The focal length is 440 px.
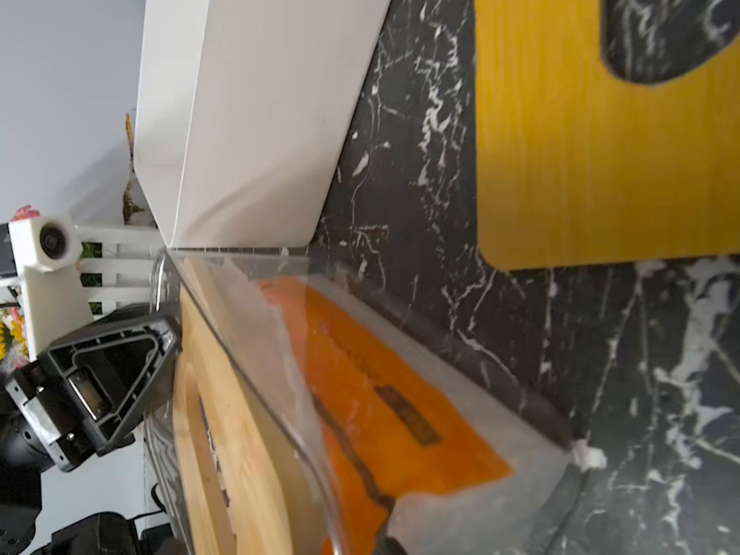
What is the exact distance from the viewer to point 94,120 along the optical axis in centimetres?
62.1

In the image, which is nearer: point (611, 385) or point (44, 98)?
point (611, 385)

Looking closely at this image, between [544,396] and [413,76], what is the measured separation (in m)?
0.150

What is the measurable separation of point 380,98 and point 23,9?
2.092 ft

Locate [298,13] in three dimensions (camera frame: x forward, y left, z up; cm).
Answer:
(20.7, 3.5, 11.3)

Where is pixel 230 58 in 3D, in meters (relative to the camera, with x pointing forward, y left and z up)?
(0.196, 0.064, 0.092)

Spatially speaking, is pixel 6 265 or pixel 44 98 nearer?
pixel 6 265

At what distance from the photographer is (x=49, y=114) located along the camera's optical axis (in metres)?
0.581

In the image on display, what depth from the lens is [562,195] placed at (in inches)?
6.72

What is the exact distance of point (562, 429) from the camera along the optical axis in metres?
0.171

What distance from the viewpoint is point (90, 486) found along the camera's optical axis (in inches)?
24.84

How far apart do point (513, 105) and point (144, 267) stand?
52.4cm

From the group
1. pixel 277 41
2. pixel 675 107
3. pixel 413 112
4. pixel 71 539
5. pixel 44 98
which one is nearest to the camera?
pixel 675 107

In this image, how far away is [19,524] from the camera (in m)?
0.285

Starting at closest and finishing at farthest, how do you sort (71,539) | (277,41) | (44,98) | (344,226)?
(277,41)
(344,226)
(71,539)
(44,98)

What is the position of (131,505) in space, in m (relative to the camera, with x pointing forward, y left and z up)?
(0.676, 0.415, -0.374)

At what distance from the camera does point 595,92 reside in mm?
167

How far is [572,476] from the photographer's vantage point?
168mm

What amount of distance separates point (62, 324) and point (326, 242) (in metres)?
0.177

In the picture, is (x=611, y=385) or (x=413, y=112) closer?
(x=611, y=385)

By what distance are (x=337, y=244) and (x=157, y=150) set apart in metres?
0.158

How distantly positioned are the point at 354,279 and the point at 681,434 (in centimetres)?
15.8

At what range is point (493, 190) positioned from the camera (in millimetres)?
190
